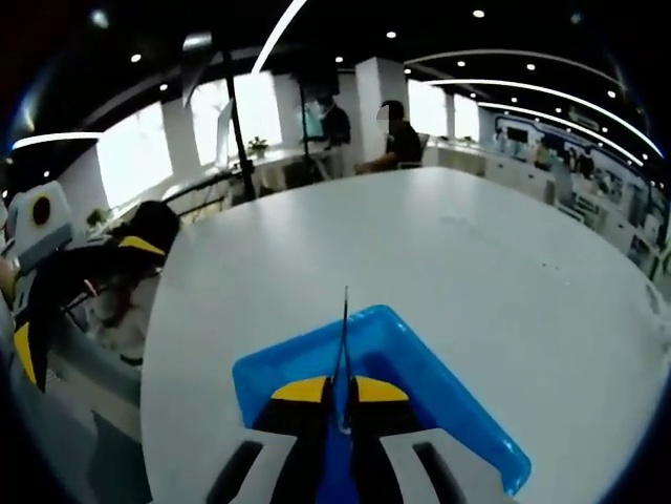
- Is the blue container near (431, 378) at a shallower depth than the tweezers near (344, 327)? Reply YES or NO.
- YES
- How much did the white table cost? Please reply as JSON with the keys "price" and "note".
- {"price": null, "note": "The photo can't show what the table cost."}
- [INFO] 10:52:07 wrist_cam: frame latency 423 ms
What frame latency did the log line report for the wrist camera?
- The log line reported a frame latency of 423 ms.
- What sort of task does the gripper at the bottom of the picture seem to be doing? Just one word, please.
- Grasping
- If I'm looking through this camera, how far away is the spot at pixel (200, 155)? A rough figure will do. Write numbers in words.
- one hundred eighteen inches
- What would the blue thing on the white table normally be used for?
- It is normally used for holding or sorting small items.
